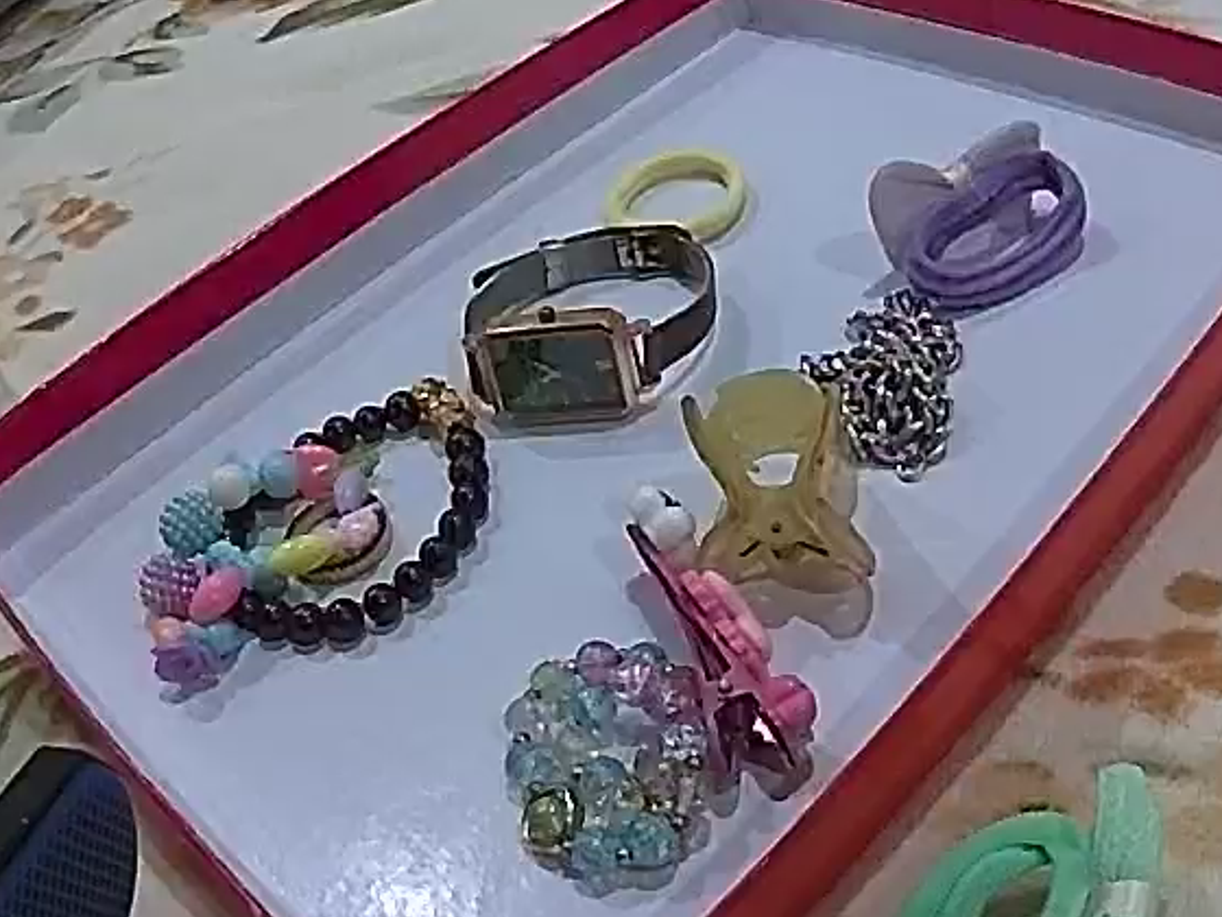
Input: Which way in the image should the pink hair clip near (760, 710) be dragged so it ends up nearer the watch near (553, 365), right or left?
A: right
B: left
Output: B
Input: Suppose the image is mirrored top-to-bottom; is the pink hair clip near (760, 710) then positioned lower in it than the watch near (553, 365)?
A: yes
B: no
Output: B
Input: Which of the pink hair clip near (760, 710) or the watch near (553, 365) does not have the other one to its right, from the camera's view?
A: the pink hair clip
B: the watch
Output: A
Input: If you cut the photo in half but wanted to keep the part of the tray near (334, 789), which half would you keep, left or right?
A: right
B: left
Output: B
